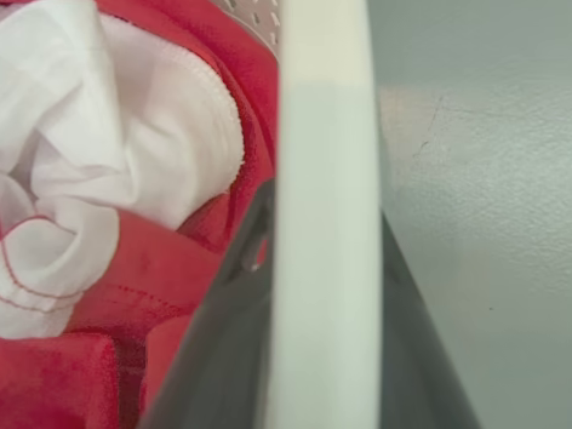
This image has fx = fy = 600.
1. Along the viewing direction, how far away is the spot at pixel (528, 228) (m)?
0.204 meters
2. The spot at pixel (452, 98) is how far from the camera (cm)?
20.9 centimeters
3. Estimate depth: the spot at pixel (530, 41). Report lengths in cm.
20.3 centimeters
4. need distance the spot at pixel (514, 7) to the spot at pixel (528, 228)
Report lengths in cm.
7.9 centimeters
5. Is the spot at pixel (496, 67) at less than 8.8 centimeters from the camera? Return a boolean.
False
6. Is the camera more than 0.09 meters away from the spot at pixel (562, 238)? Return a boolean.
True
